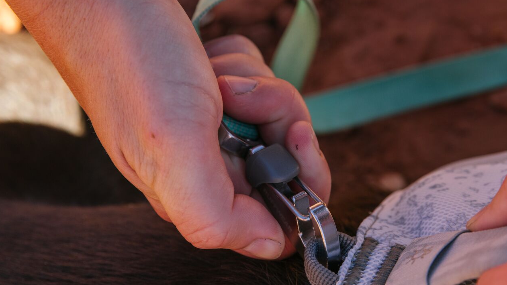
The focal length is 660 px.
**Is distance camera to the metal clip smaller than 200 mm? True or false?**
false

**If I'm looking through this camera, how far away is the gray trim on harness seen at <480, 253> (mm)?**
187 mm

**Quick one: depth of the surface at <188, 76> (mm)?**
242 mm

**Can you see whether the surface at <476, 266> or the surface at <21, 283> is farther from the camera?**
the surface at <21, 283>

